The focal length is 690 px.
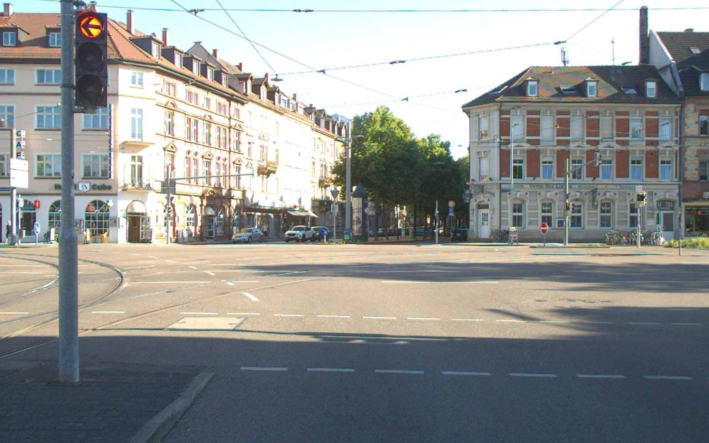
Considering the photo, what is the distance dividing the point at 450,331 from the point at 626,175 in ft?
175

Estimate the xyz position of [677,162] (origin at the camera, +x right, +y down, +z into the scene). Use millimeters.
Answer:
(27106, -4707, 58154)

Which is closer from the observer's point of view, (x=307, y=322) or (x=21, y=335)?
(x=21, y=335)

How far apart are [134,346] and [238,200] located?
2666 inches

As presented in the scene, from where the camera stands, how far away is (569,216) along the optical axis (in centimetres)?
5787

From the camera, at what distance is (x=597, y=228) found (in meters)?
57.9

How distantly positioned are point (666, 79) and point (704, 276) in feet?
154

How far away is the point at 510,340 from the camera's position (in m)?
8.91

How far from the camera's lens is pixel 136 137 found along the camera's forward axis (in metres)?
57.9

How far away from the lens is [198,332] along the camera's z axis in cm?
871

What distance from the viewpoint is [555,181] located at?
189 ft

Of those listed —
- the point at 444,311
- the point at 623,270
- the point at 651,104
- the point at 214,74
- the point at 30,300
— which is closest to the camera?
the point at 444,311

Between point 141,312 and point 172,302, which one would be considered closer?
point 141,312

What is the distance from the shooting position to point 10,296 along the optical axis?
13.1 metres

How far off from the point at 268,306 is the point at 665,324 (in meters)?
6.29

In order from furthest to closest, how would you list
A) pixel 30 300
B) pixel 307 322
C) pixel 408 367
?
1. pixel 30 300
2. pixel 307 322
3. pixel 408 367

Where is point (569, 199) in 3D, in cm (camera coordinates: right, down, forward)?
(1796, -171, 5788)

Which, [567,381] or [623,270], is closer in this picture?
[567,381]

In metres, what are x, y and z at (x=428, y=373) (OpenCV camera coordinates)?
(0.75, 1.46, 6.94)

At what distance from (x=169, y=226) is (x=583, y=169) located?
115ft

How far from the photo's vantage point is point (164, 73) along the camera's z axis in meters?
60.3

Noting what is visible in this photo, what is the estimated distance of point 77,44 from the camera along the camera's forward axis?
6064 millimetres

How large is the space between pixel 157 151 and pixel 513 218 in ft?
101
